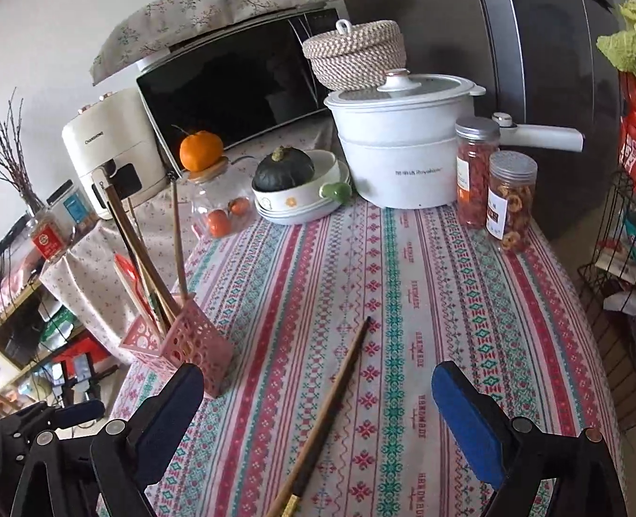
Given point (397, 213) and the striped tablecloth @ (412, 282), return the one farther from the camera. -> The more distant is point (397, 213).
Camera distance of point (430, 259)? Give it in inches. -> 13.7 in from the camera.
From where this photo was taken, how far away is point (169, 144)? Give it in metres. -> Roughly 0.520 m from the viewpoint.
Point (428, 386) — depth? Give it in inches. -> Approximately 9.1 in.
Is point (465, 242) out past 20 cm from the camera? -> Yes.
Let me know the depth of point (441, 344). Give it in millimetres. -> Somewhere near 260 mm.
